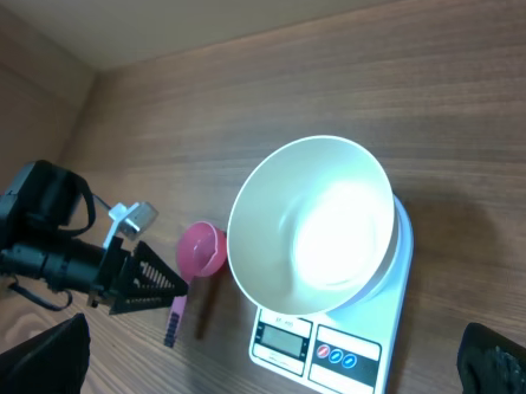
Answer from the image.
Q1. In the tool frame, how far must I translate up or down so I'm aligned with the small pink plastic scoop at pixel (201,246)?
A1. 20.0 cm down.

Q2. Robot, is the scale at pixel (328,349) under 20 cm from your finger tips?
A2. Nope.

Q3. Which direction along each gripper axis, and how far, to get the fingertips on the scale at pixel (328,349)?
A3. 5.0 cm right, then 21.6 cm down, then 20.7 cm forward.

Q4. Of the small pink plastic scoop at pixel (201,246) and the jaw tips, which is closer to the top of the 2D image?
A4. The small pink plastic scoop at pixel (201,246).

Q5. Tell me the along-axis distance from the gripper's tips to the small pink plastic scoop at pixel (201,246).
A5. 36.9 cm.

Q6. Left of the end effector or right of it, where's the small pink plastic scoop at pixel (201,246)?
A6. Left.

